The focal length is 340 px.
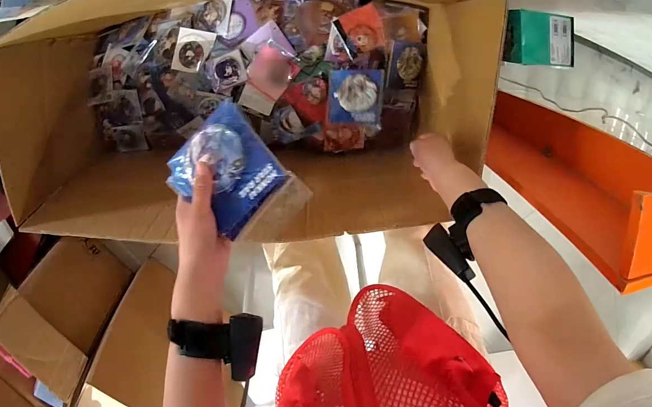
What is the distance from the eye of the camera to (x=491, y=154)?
698 mm

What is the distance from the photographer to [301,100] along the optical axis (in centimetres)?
65.7

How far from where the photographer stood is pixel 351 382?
0.311 metres

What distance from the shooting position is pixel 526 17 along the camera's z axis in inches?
15.37

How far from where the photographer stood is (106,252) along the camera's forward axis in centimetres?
108.8

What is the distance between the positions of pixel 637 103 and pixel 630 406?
4.685ft

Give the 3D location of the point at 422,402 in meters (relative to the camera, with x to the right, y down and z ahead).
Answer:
(0.074, 0.163, 0.238)

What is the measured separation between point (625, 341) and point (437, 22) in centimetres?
258.2

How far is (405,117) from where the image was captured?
28.04 inches

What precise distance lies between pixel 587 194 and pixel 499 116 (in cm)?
27.9

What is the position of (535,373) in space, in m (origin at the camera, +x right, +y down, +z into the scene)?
(0.154, 0.128, 0.199)

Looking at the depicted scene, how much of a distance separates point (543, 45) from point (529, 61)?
0.131ft

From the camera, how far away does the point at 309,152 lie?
29.59 inches

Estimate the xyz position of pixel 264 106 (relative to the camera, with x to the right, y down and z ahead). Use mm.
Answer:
(-130, -196, 672)

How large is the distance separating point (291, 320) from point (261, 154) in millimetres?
365

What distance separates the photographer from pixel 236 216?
1.115 feet

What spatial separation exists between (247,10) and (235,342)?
593mm

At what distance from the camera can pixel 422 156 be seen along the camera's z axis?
422 mm
